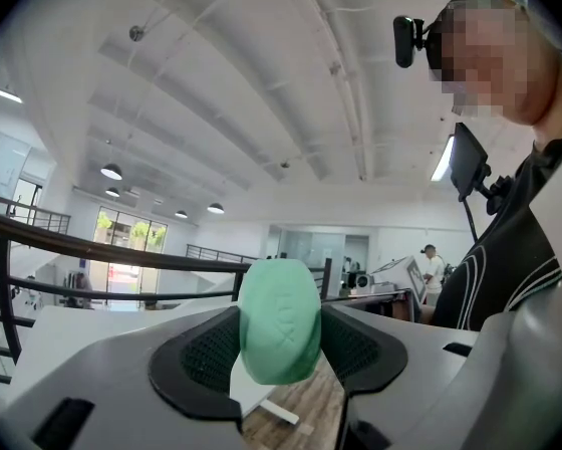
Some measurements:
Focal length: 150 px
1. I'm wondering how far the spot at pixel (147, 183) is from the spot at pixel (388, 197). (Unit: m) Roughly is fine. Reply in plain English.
Straight-line distance, the spot at pixel (388, 197) to the spot at pixel (147, 183): 9.4m.
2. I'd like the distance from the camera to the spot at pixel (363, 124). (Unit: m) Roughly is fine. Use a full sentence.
In camera coordinates, the spot at pixel (363, 124) has a depth of 2.3m.
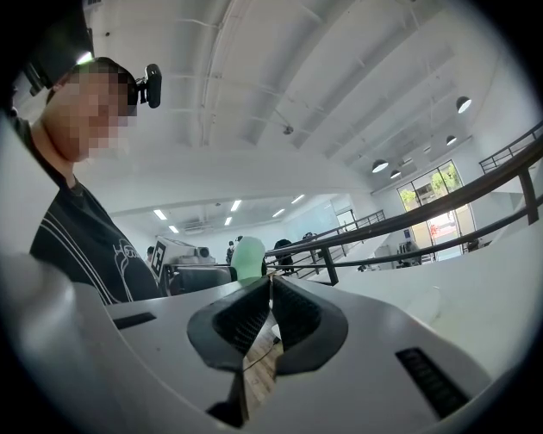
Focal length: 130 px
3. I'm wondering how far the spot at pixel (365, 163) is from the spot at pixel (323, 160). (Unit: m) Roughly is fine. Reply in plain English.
Straight-line distance, the spot at pixel (323, 160) to the spot at pixel (365, 163): 2.8m.
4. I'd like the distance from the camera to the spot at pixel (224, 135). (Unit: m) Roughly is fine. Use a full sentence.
In camera coordinates, the spot at pixel (224, 135) has a depth of 2.8m.
